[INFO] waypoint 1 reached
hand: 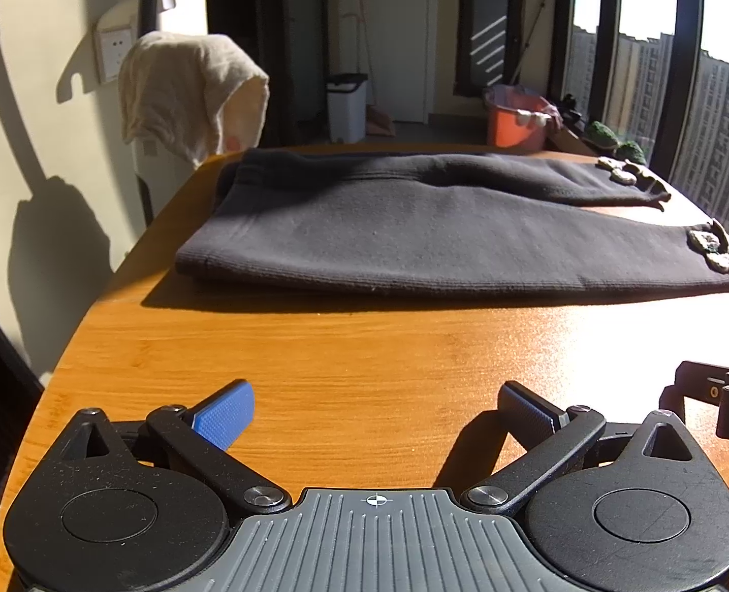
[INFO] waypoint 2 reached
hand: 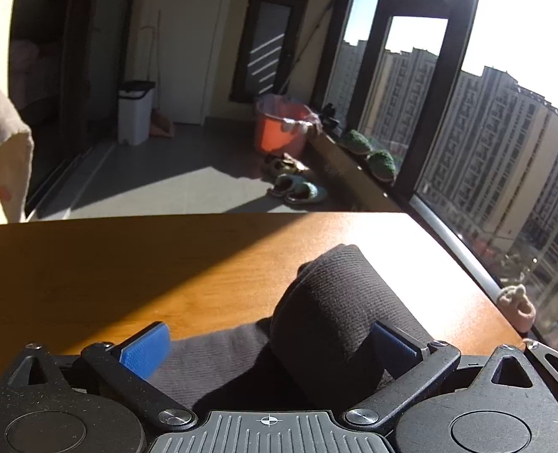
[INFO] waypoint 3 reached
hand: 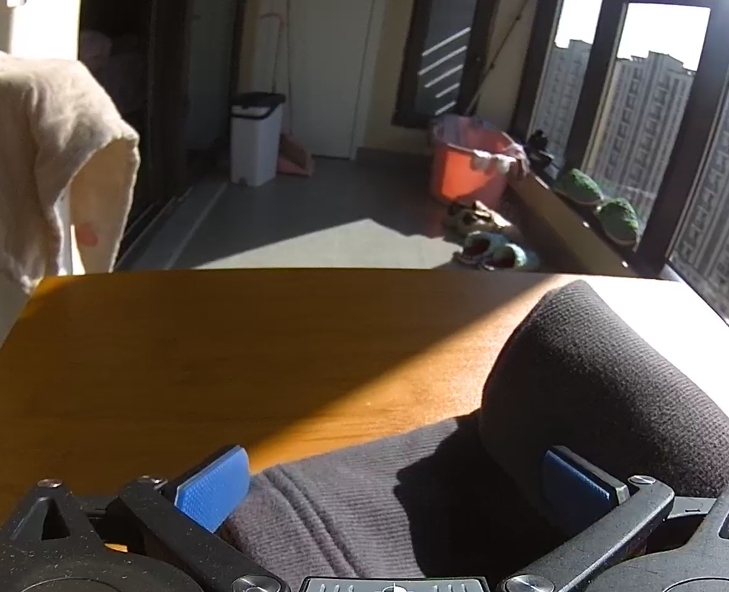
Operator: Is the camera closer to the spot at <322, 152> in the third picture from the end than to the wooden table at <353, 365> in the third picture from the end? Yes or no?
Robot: no
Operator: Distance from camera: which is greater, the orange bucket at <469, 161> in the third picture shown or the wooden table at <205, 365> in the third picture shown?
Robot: the orange bucket
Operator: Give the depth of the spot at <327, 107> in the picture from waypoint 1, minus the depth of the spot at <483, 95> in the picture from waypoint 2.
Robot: 0.941 m
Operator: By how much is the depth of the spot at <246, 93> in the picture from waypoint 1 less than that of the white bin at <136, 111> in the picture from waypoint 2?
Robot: 1.238 m
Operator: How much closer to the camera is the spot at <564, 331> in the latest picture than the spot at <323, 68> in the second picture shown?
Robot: 2.162 m
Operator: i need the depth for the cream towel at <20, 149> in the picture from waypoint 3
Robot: around 0.256 m
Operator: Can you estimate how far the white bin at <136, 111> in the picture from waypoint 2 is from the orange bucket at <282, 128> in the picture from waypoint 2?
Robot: around 0.909 m
